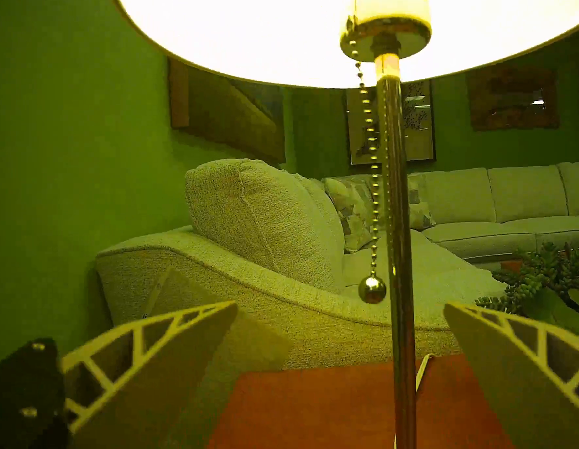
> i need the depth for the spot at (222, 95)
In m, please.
1.08 m.
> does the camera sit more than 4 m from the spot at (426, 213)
No.
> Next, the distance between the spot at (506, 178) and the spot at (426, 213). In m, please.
0.82 m.
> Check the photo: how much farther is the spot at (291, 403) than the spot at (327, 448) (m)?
0.09 m.
